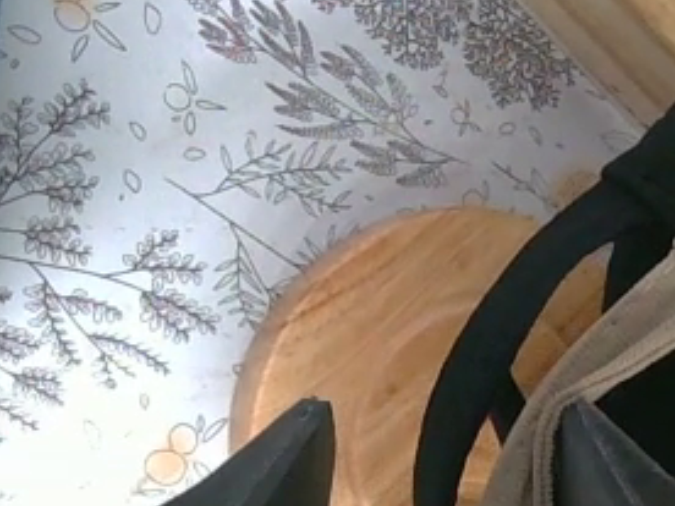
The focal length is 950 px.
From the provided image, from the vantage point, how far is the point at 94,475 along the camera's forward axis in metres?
0.292

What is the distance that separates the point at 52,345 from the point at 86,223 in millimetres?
37

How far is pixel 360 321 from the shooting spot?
298mm

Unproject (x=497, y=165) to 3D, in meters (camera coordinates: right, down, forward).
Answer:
(0.058, -0.032, 0.340)

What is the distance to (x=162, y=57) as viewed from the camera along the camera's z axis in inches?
11.82

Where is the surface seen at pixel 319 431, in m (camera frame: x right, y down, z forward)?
(-0.002, 0.025, 0.133)

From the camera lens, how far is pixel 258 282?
1.018 ft

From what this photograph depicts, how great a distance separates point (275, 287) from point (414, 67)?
3.53 inches

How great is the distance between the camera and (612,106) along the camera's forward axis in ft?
1.175

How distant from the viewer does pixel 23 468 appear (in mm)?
285

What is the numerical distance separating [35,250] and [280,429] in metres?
0.175

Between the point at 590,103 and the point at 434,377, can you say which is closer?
the point at 434,377

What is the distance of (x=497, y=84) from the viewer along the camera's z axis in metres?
0.341

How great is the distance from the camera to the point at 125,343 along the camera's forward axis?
0.295 metres

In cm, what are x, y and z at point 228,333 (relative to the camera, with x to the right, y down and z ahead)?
(-3.3, 2.6, 30.6)

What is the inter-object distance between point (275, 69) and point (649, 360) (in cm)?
20.6

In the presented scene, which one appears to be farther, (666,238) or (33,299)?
(33,299)

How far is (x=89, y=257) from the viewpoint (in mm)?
292

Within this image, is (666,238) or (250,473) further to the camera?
(666,238)

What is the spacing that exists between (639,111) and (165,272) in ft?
0.602

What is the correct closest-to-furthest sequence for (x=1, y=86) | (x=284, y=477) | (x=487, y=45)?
(x=284, y=477)
(x=1, y=86)
(x=487, y=45)

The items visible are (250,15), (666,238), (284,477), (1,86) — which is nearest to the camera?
(284,477)

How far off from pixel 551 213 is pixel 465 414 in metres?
0.207
